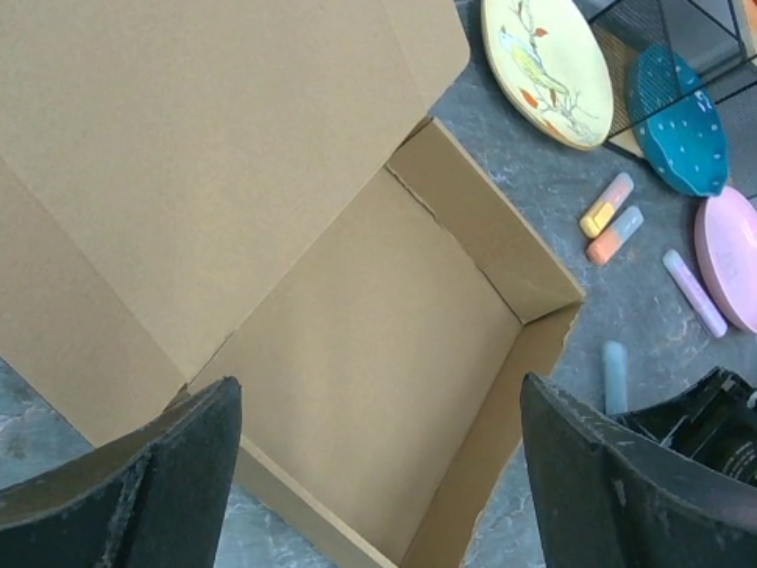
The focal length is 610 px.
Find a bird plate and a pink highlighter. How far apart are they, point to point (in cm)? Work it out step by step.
Bird plate: pixel (545, 58), depth ≈ 63.1 cm
Pink highlighter: pixel (675, 262), depth ≈ 68.8 cm
Gap in the image plane ≈ 26.3 cm
Depth gap = 68.8 - 63.1 = 5.7 cm
Distance = √(gap in the image plane² + depth gap²) = √(26.3² + 5.7²) = 26.9 cm
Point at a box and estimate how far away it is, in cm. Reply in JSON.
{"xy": [153, 177], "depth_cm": 26.4}
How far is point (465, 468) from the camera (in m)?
0.418
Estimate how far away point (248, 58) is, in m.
0.301
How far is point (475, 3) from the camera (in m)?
0.593
